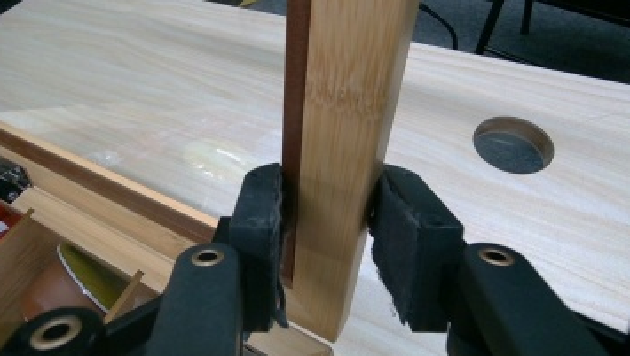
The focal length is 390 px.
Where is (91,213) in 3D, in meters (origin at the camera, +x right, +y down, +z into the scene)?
(-0.099, 0.016, 0.165)

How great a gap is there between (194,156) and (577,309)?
0.249 metres

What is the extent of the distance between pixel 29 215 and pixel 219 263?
15.5cm

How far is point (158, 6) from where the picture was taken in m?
0.401

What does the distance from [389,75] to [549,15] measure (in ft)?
5.144

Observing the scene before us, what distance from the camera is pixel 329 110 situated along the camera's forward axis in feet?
0.228

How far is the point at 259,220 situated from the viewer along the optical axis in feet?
0.235

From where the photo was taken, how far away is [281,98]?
1.008 feet

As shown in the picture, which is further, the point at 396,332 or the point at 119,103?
the point at 119,103

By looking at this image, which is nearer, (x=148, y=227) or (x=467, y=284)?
(x=467, y=284)

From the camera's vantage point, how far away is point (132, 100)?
0.319 meters

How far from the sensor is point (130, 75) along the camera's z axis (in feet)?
1.112

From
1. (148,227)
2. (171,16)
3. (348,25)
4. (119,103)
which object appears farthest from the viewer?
(171,16)

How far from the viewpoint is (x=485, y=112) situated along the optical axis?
0.931ft

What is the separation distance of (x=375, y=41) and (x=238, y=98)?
0.264 meters

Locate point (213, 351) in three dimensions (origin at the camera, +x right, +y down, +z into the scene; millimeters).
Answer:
(-13, 22, 48)

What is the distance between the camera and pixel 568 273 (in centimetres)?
21.5

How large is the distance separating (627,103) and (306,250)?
293 millimetres

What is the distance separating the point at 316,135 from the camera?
2.90 inches

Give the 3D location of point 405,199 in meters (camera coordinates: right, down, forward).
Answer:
(0.018, 0.004, 0.080)

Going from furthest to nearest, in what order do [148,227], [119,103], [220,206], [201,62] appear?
[201,62]
[119,103]
[220,206]
[148,227]

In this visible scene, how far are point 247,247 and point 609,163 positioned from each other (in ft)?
0.882

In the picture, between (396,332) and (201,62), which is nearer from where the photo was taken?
(396,332)
